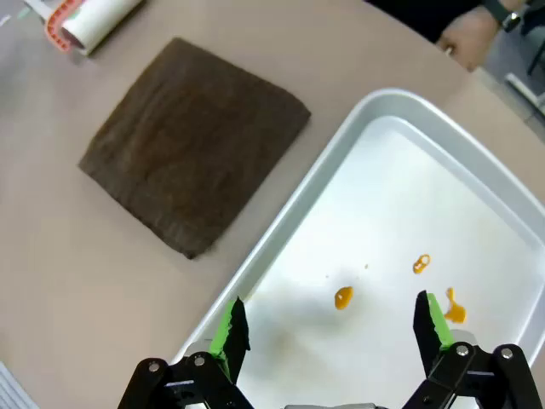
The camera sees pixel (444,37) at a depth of 32 cm.
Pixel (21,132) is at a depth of 27 cm.
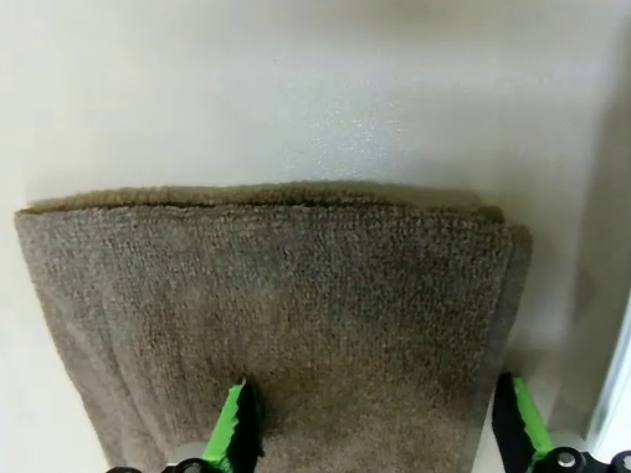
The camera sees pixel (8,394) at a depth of 19 cm.
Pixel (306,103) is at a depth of 12 cm.
